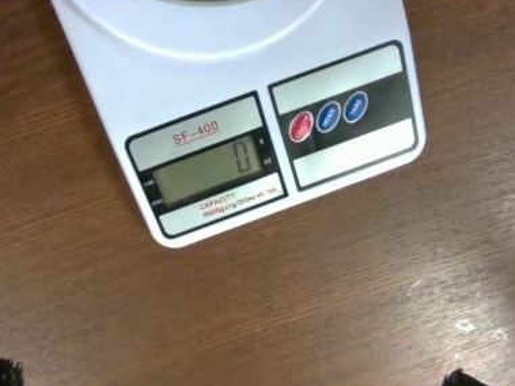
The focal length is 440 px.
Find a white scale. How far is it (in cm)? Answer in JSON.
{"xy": [254, 86], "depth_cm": 21.0}
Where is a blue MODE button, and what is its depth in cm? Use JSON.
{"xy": [356, 102], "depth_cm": 22.0}
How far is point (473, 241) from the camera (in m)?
0.27
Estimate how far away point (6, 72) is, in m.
0.22
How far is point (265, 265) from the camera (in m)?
0.26
